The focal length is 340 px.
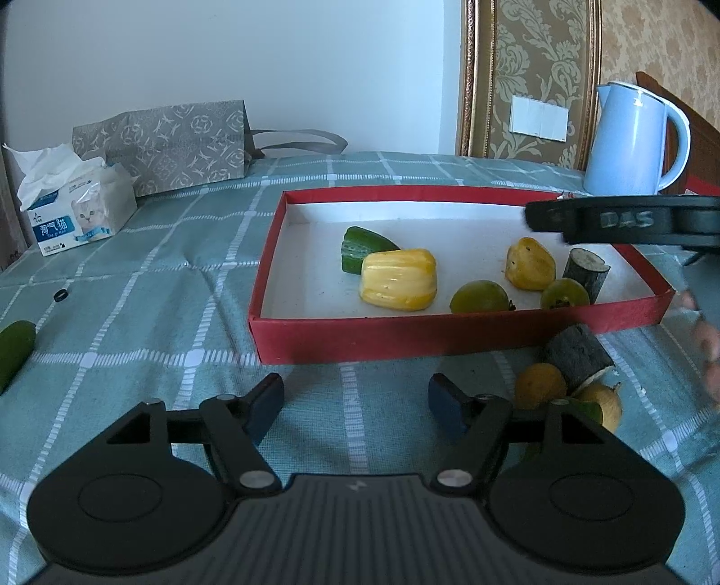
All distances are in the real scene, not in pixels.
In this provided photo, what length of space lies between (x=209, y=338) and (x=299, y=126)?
2.115 feet

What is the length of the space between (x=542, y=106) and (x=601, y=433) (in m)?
0.823

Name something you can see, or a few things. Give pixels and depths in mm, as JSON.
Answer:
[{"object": "big yellow fruit", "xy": [398, 281], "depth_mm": 202}, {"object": "tissue box", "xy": [77, 212], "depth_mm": 284}, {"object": "pale yellow fruit", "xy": [605, 403], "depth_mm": 126}, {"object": "dark stub", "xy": [585, 272], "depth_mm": 204}, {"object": "grey paper bag", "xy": [167, 144], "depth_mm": 390}, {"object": "smaller yellow fruit", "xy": [529, 266], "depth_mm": 227}]

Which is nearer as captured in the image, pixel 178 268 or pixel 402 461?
pixel 402 461

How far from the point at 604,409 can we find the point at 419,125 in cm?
75.1

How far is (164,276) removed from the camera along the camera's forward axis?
249 mm

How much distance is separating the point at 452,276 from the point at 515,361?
8.9cm

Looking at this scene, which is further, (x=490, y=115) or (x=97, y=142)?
(x=490, y=115)

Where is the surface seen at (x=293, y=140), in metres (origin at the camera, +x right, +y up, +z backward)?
(-0.112, 0.281, -0.538)

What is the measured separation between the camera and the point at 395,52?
0.604 m

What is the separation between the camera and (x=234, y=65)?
573mm

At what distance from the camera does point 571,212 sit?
5.39 inches

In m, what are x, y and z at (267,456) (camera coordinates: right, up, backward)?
(-0.040, -0.069, -0.134)

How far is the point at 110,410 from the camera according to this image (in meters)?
0.145

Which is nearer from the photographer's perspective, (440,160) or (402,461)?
(402,461)

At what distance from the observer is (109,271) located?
26.0 centimetres

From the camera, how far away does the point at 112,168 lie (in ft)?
1.034

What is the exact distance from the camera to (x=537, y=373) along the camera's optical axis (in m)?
0.148
